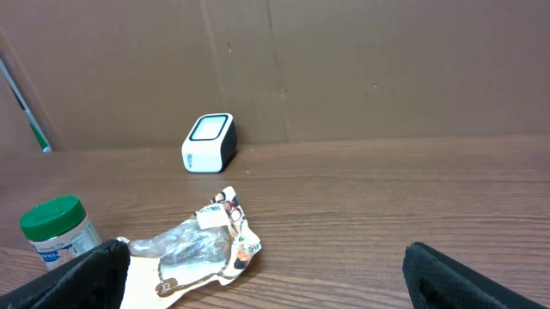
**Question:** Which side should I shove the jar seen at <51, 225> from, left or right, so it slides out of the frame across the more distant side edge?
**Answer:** left

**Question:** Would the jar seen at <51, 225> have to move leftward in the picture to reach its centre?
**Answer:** no

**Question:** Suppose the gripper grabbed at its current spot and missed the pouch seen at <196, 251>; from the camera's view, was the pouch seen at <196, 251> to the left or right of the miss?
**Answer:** left

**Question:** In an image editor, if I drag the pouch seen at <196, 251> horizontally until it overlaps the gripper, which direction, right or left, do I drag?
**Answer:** right

